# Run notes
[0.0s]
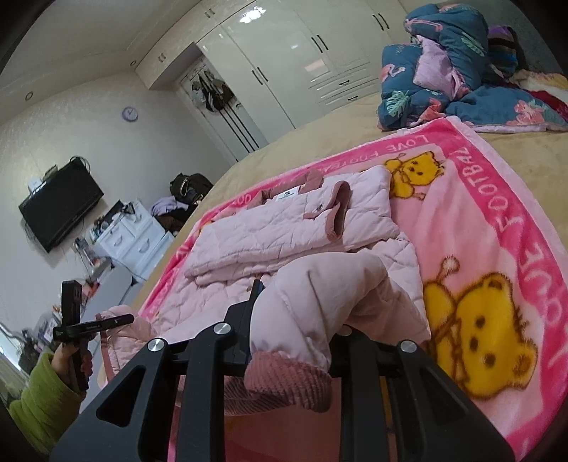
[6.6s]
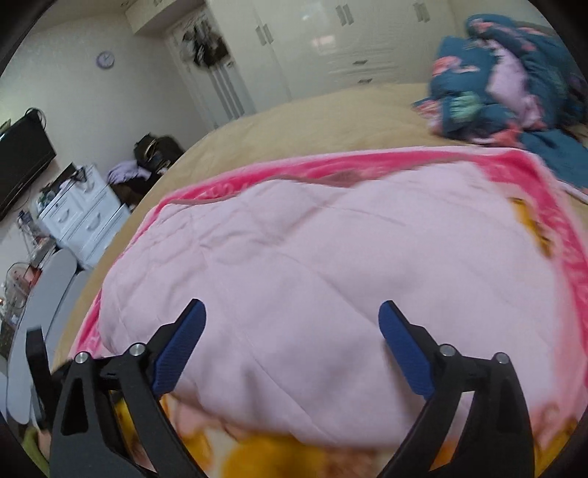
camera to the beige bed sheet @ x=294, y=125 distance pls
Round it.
Approximately 3 feet.
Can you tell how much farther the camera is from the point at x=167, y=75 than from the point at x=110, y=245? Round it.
Approximately 4 feet.
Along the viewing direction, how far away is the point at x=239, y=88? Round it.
Approximately 8 feet.
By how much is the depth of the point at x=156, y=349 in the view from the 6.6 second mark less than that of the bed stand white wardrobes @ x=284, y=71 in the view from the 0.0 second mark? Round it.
6 feet.
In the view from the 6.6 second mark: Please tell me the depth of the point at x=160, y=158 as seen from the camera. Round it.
Approximately 6 feet.
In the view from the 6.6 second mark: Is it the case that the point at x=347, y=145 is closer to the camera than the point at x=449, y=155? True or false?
False.
